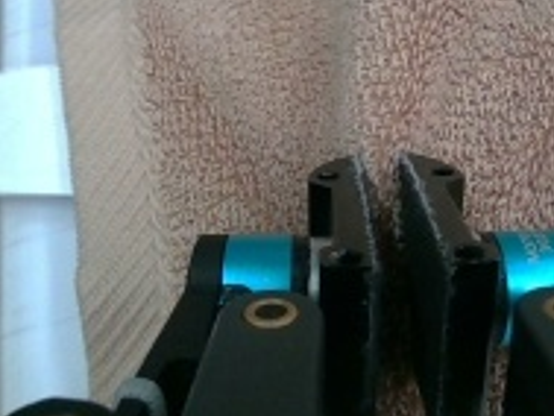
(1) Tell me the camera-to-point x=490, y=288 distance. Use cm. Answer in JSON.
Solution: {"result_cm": 7.8}
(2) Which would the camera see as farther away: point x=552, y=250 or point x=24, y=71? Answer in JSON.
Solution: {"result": "point x=24, y=71"}
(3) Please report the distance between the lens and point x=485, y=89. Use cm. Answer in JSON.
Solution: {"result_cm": 14.1}
